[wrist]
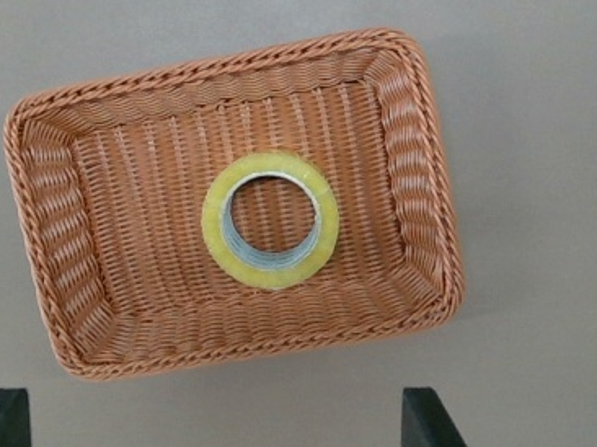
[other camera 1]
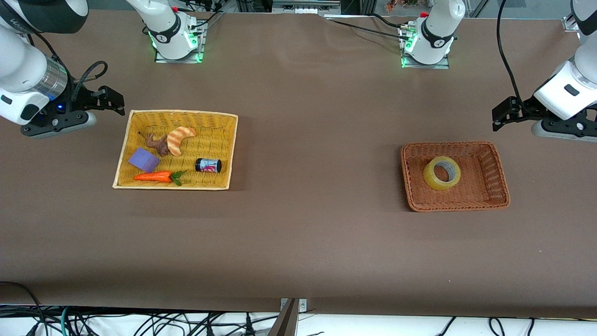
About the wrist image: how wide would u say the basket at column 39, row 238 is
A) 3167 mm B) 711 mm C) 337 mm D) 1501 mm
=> C)
